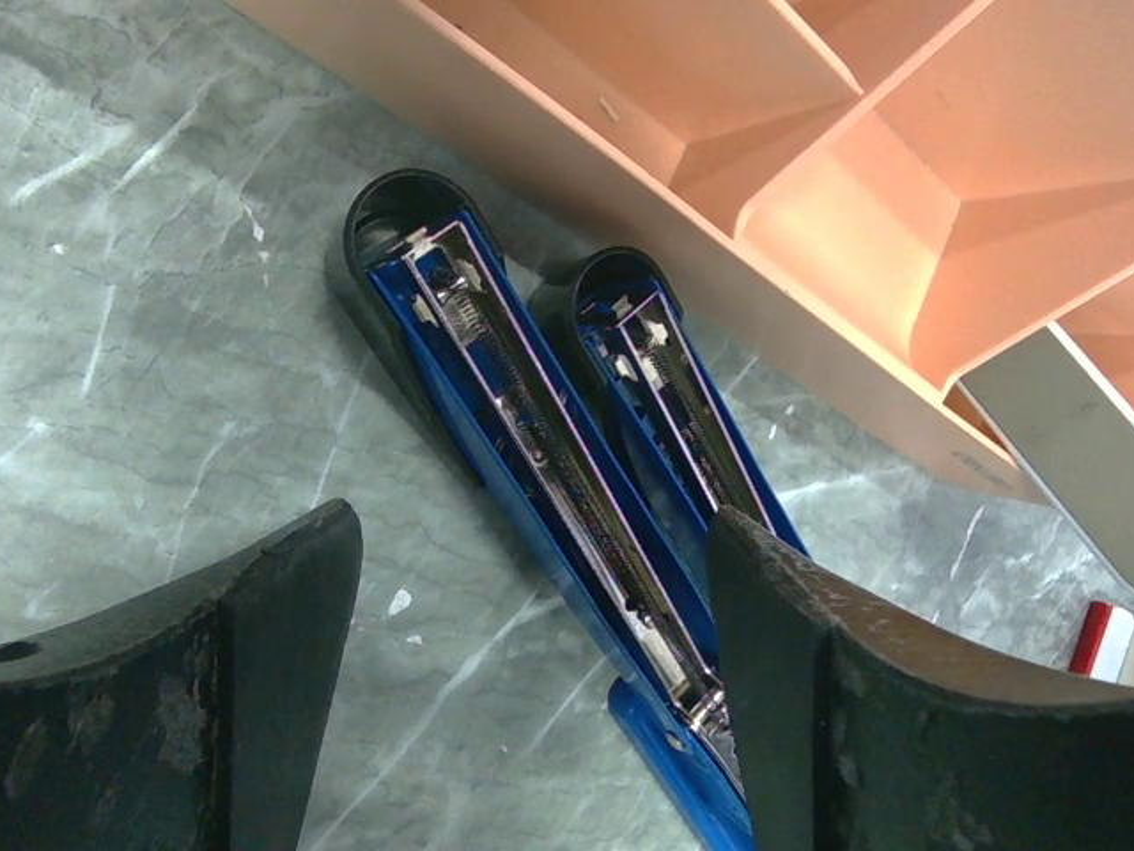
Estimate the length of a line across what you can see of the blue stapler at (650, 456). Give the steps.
Actual span ≈ 5.3 cm
Edge pixels: (527, 538), (724, 408)
Apparent span = √((724 − 527)² + (538 − 408)²) = 236 px
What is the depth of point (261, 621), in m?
0.101
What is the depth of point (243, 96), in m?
0.144
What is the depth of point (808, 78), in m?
0.138
